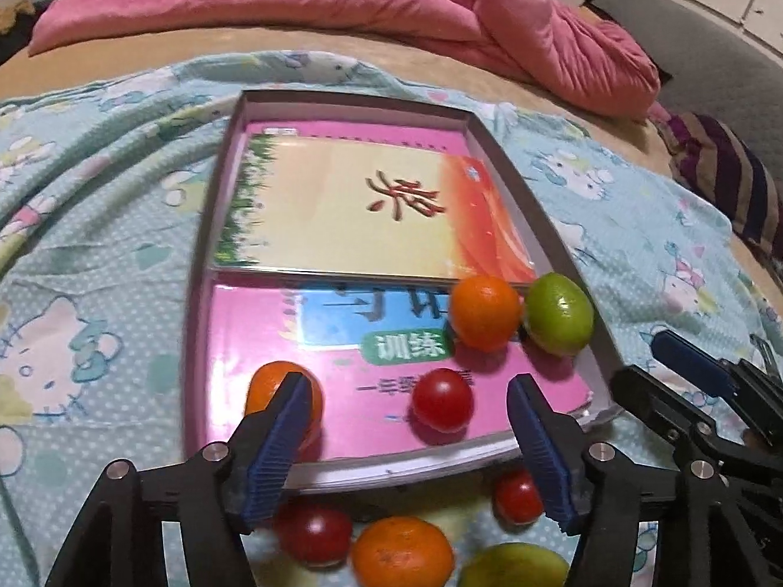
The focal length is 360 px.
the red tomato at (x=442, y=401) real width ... 0.030 m
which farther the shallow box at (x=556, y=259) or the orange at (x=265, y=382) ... the shallow box
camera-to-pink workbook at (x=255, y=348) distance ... 0.167 m
